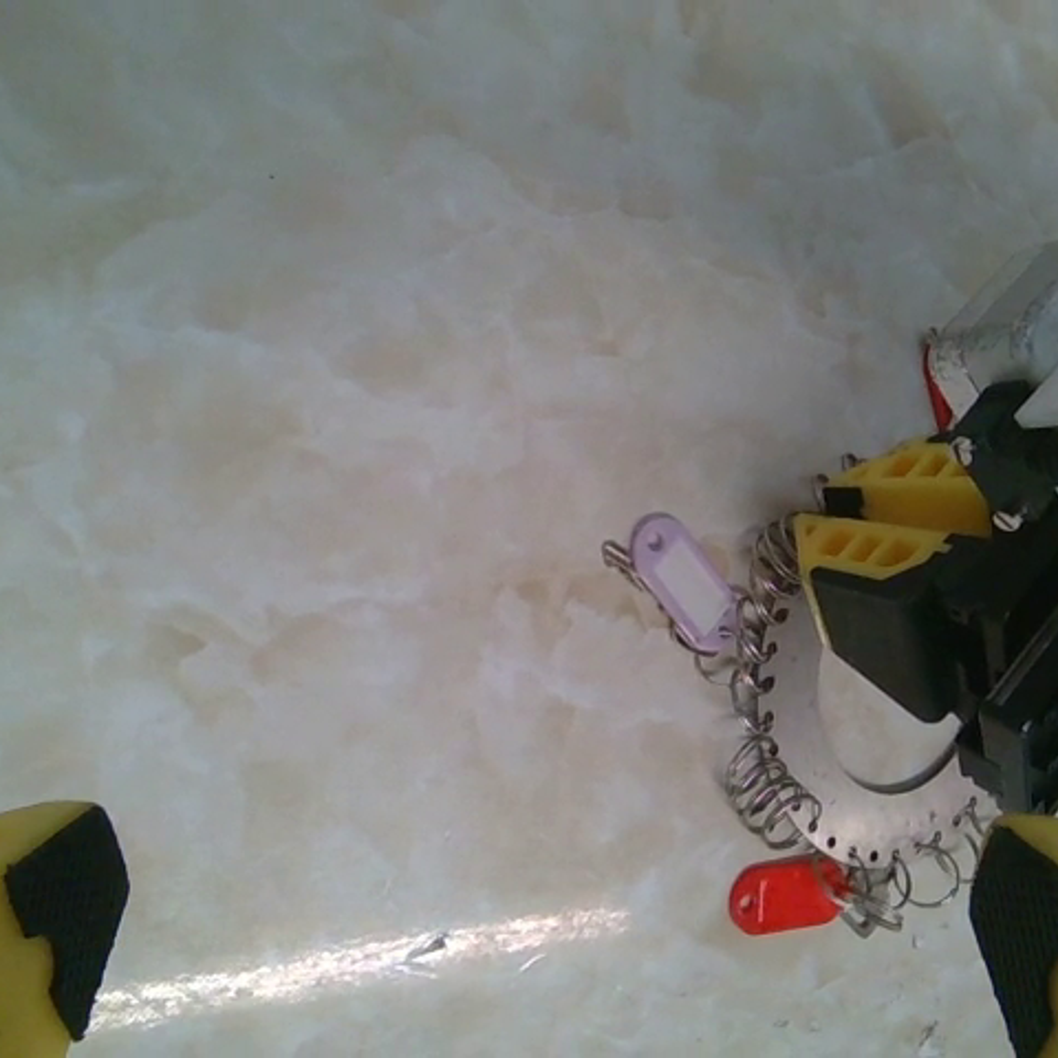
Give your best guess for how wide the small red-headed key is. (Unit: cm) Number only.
2.4

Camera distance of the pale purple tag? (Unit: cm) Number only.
27.1

